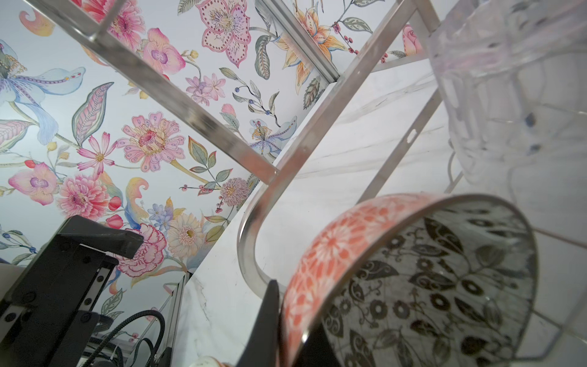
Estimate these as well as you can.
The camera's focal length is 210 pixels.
the orange patterned bowl at [349, 250] camera depth = 6 centimetres
camera range to the point at [123, 239] = 18 centimetres
the point at [167, 219] depth value = 61 centimetres
